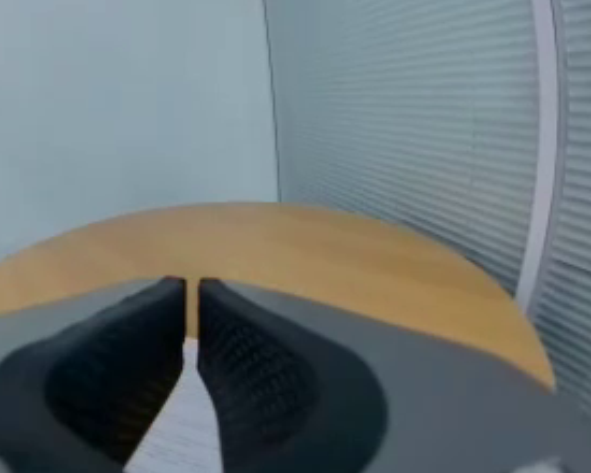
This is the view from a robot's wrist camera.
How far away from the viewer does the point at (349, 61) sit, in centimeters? 90.7 cm
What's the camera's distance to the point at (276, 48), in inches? 49.2 in
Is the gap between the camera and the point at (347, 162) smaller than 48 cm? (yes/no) No
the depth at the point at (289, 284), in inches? 23.9 in
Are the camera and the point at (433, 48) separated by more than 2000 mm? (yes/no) No
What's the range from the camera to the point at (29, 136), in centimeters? 116.0 cm
